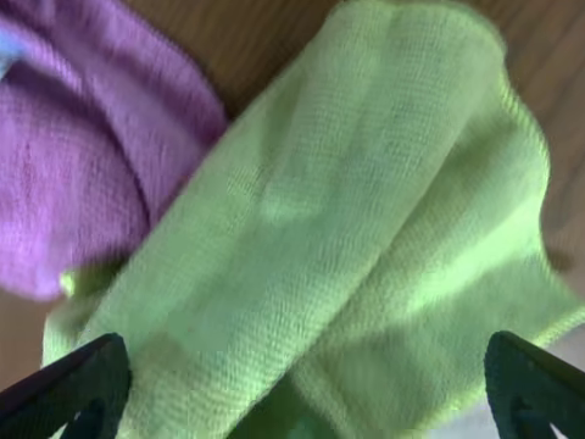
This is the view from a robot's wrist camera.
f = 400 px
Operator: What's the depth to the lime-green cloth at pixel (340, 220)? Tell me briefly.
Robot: The lime-green cloth at pixel (340, 220) has a depth from the camera of 11.2 cm.
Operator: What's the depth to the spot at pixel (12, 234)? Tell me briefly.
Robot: The spot at pixel (12, 234) has a depth from the camera of 15.9 cm.
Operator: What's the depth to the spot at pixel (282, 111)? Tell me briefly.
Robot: The spot at pixel (282, 111) has a depth from the camera of 12.8 cm.
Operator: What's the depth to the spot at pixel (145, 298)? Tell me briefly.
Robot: The spot at pixel (145, 298) has a depth from the camera of 11.6 cm.
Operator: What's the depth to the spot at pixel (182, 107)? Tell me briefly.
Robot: The spot at pixel (182, 107) has a depth from the camera of 15.3 cm.
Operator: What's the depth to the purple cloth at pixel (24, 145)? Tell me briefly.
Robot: The purple cloth at pixel (24, 145) has a depth from the camera of 14.0 cm.
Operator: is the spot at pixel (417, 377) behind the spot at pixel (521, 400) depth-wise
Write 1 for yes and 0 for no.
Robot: 1
